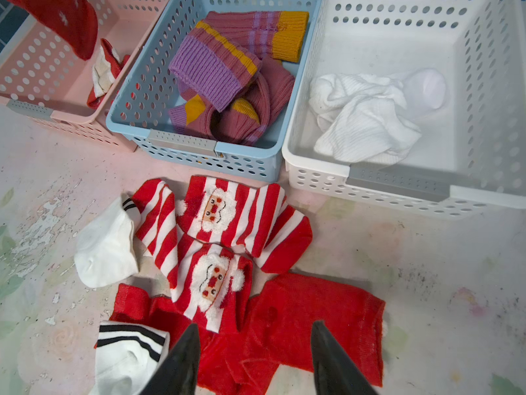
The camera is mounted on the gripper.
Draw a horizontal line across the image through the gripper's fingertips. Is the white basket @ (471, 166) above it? Yes.
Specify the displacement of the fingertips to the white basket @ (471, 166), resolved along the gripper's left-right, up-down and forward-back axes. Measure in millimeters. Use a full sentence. Seen from the gripper's frame, the fingertips reach the white basket @ (471, 166) by moving 251mm to the right, 11mm up and 184mm forward.
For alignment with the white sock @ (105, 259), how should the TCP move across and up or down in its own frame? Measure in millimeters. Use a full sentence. The sideways and vertical offset from the gripper's axis to the white sock @ (105, 259) is 179mm to the left and 90mm down.
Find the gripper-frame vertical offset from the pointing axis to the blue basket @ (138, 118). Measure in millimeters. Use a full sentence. For the arm to point straight at the blue basket @ (138, 118), its up/down shift in the end effector's frame is 51mm up.
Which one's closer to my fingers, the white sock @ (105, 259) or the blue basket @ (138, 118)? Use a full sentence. Out of the white sock @ (105, 259) and the blue basket @ (138, 118), the TCP is closer to the white sock.
